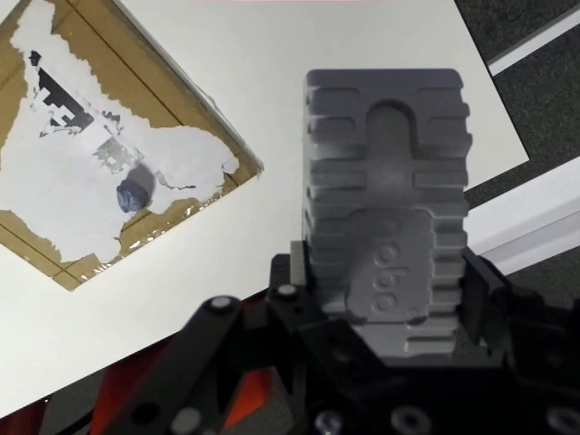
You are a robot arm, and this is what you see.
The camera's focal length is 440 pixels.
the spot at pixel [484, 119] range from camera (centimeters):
34.2
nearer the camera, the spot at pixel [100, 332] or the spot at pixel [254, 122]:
spot at pixel [254, 122]
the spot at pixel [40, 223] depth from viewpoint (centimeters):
43.9
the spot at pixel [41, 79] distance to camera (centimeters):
34.8
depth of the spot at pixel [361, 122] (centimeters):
13.8
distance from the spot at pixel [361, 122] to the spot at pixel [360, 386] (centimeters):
8.3
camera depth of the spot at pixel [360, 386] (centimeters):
8.4
